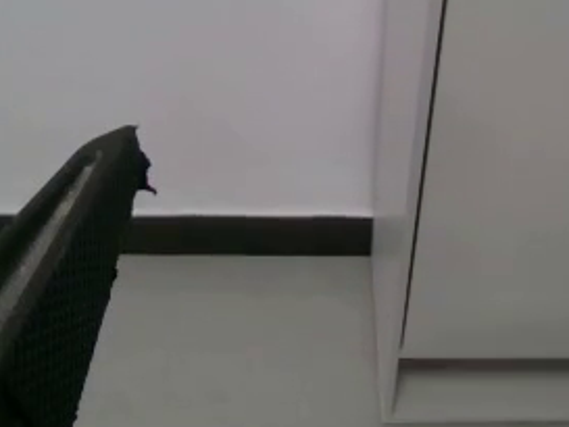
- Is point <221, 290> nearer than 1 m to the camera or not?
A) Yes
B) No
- A) Yes
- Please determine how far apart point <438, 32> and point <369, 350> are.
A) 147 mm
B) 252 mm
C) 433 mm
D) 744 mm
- C) 433 mm
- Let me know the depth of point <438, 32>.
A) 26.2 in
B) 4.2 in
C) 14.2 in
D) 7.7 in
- C) 14.2 in
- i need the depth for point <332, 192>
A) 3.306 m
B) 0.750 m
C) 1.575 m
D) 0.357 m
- B) 0.750 m
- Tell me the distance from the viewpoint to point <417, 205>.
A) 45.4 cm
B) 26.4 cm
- A) 45.4 cm
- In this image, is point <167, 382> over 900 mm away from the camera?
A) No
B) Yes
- A) No
